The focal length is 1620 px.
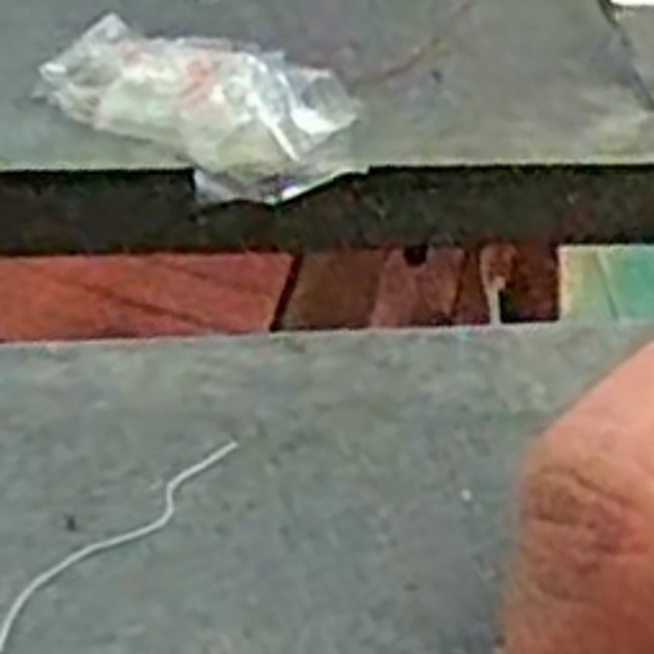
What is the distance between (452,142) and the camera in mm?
286

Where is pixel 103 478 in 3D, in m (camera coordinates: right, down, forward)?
(-0.030, 0.020, 0.217)

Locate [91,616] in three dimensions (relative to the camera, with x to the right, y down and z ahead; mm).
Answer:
(-28, 35, 198)

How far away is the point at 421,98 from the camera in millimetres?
298

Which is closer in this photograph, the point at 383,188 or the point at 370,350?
the point at 370,350

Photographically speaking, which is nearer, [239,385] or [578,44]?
[239,385]

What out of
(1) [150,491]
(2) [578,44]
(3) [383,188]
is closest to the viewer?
(1) [150,491]

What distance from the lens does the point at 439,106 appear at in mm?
296

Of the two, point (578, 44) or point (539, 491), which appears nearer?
point (539, 491)

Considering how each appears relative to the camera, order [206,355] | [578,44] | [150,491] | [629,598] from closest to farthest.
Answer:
[629,598] < [150,491] < [206,355] < [578,44]

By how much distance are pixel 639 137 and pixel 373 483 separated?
0.345 ft

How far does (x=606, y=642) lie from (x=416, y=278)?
155 millimetres

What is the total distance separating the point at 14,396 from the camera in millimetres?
230

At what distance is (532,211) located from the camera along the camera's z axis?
0.29m

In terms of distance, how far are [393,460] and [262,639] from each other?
0.04 m

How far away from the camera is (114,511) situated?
0.696ft

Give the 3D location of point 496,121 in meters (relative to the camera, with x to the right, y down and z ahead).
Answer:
(0.031, -0.037, 0.293)

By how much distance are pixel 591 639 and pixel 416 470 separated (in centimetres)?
8.4

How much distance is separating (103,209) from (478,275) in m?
0.07

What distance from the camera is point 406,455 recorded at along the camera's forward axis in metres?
0.22

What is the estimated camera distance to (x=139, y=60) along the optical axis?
300 mm

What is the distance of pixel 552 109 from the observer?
298 mm
